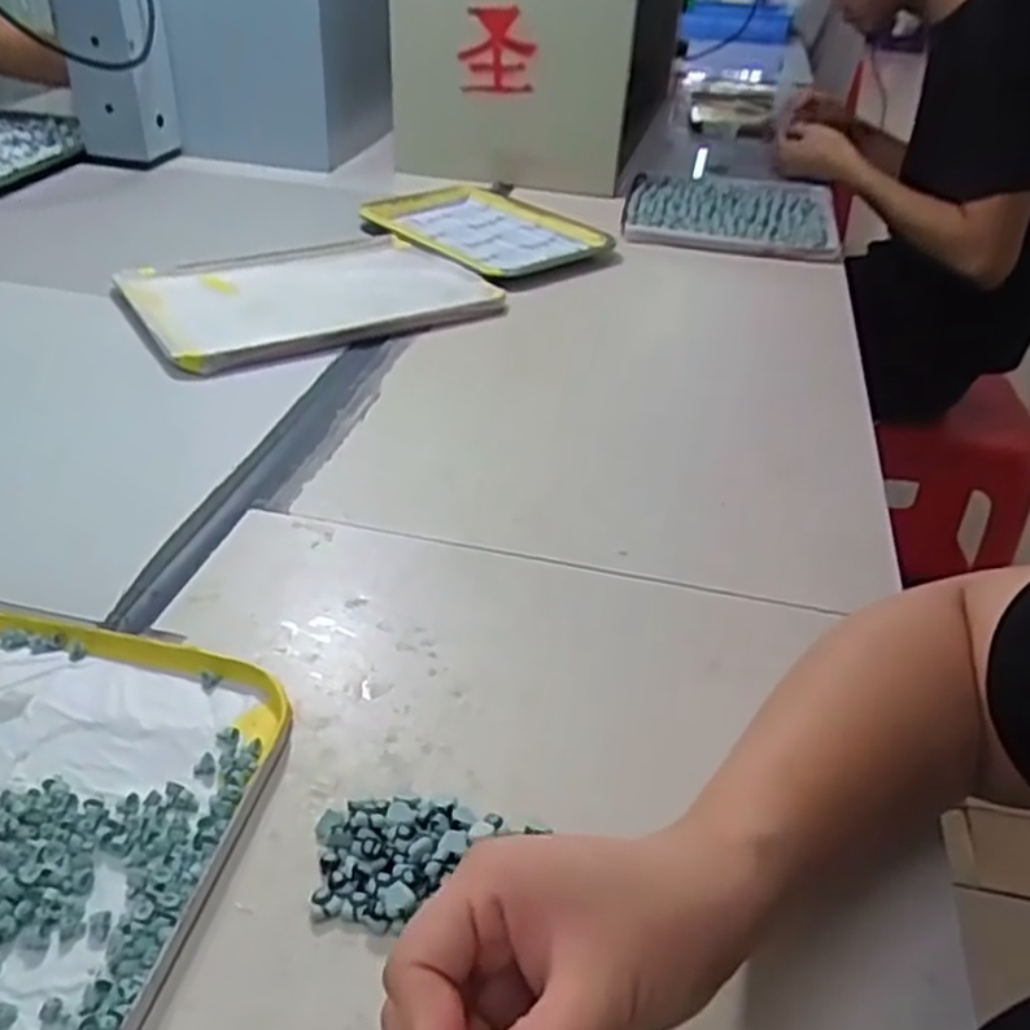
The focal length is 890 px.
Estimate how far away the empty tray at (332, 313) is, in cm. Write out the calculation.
Opposite edges: (144, 333), (501, 288)
Physical size: about 33.1 cm
Size in pixels = sqrt((501 - 144)^2 + (333 - 288)^2) = 360 px
Distance from the camera = focal length * physical size / size in pixels = 890 * 33.1 / 360 = 81.8 cm
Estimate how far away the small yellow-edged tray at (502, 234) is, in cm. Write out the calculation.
Opposite edges: (361, 208), (613, 247)
Physical size: about 28.0 cm
Size in pixels = sqrt((613 - 361)^2 + (247 - 208)^2) = 255 px
Distance from the camera = focal length * physical size / size in pixels = 890 * 28.0 / 255 = 97.7 cm
